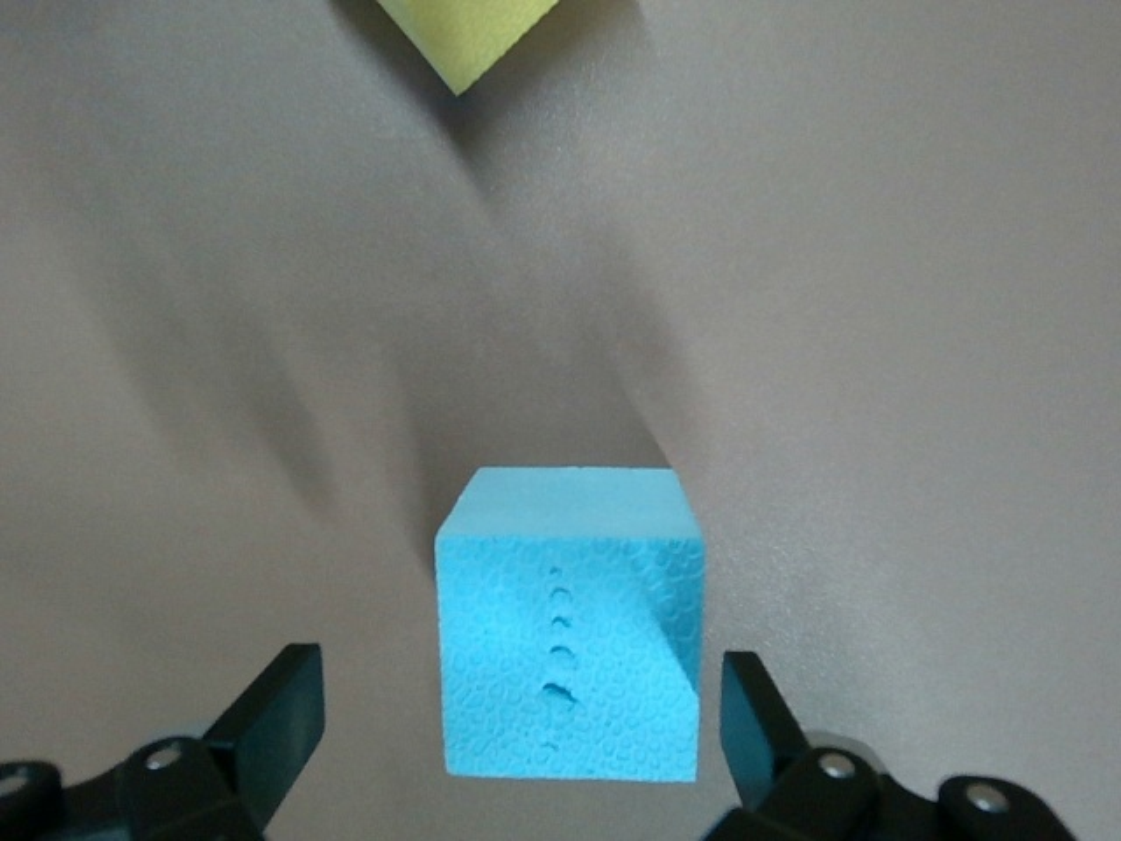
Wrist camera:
The depth of the yellow block at pixel column 461, row 35 is 6.3 inches.
The blue block at pixel column 570, row 568 measures 2.3 inches across.
From the viewpoint of this photo, the blue block at pixel column 570, row 568 is 5.8 inches away.
The estimated distance from the blue block at pixel column 570, row 568 to the yellow block at pixel column 461, row 35 is 5.0 inches.
